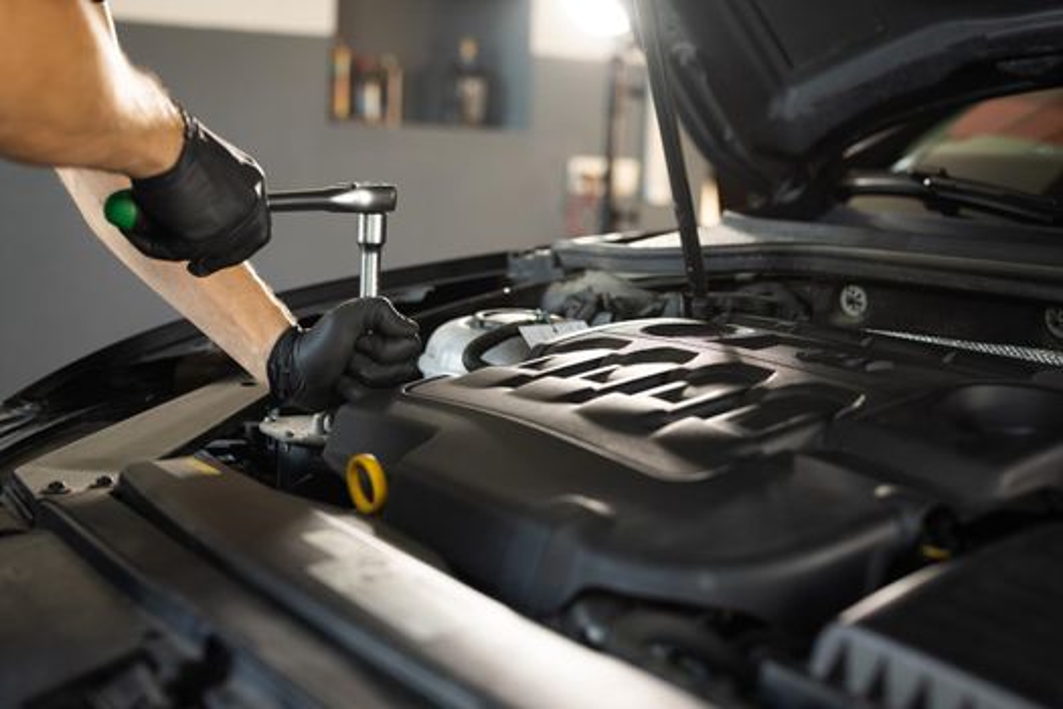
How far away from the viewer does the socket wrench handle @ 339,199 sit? Estimated at 68.9 in.
